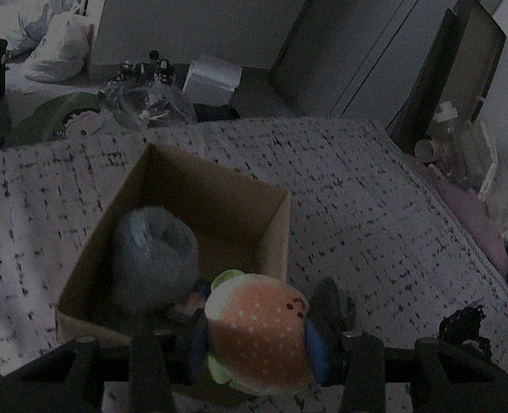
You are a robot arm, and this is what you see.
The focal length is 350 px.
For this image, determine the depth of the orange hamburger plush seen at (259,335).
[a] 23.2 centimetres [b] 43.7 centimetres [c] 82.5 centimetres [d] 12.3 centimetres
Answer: [d] 12.3 centimetres
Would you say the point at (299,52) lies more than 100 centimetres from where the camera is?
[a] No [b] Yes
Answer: [b] Yes
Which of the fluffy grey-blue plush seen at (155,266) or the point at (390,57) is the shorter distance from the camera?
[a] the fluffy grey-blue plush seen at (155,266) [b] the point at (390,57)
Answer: [a] the fluffy grey-blue plush seen at (155,266)
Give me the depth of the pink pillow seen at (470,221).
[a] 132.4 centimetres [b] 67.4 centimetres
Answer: [b] 67.4 centimetres
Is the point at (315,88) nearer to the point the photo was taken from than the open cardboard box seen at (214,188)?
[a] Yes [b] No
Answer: [b] No
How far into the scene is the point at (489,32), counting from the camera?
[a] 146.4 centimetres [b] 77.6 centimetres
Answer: [b] 77.6 centimetres
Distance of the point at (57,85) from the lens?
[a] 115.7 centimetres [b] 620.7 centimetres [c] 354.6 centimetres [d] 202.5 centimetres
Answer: [a] 115.7 centimetres
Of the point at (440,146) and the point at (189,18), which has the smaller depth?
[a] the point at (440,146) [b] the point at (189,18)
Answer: [a] the point at (440,146)
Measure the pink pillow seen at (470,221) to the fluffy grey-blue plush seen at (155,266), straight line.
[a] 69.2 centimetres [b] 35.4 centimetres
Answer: [a] 69.2 centimetres
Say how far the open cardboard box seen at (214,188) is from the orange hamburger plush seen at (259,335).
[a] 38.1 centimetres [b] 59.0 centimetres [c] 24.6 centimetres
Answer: [c] 24.6 centimetres
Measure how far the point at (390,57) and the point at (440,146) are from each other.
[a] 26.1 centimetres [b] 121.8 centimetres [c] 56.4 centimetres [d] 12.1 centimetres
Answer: [c] 56.4 centimetres
